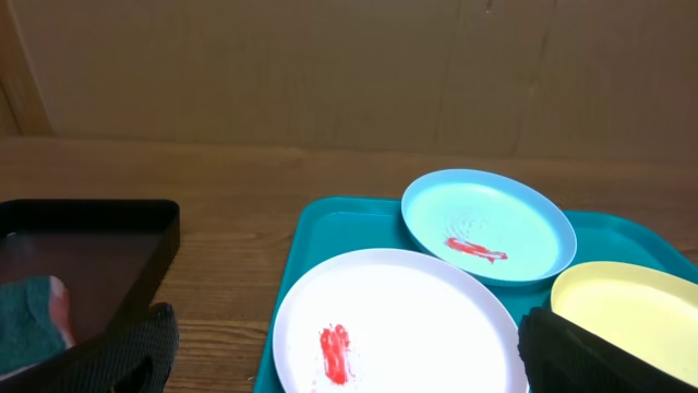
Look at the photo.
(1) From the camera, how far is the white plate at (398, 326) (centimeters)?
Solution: ~29.0 centimeters
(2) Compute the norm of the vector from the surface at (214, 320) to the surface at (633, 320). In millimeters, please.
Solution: ~365 millimeters
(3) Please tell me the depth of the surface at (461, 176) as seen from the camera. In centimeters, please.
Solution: ~46.2 centimeters
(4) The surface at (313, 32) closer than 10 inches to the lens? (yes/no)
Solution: No
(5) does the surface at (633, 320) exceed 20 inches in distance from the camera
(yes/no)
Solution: No
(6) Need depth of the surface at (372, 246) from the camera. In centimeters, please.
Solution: ~38.4 centimeters
